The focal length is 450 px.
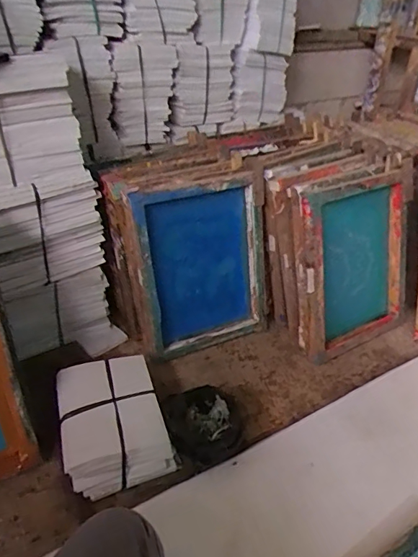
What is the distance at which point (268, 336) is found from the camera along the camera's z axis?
1258 mm

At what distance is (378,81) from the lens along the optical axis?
173.4cm

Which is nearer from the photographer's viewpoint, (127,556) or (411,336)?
(127,556)

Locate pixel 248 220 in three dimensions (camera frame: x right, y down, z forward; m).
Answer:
(0.103, -0.149, 1.173)

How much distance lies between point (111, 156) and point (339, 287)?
27.23 inches

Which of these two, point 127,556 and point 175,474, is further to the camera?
point 175,474

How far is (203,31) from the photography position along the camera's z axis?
1.188 meters

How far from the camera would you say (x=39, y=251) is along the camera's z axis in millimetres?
1028

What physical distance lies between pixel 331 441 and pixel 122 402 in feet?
1.467

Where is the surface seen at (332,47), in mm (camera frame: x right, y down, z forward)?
(453, -848, 1663)

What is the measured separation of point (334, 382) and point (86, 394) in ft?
1.985

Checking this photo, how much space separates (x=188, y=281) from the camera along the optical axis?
1.181 metres

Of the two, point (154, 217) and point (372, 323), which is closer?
point (154, 217)

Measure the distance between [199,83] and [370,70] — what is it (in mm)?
833

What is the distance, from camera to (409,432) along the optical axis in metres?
0.960

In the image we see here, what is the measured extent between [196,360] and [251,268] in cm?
28.7

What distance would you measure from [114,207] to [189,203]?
0.180 metres

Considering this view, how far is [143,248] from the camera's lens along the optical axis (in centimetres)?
106.1

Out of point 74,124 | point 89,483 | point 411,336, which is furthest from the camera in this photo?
point 411,336

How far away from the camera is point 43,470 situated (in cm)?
89.1

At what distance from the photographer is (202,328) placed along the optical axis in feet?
3.993

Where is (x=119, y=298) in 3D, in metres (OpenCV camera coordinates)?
(-0.235, 0.053, 1.191)

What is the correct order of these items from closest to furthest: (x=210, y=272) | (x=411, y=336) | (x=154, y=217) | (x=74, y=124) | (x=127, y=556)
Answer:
(x=127, y=556) < (x=74, y=124) < (x=154, y=217) < (x=210, y=272) < (x=411, y=336)
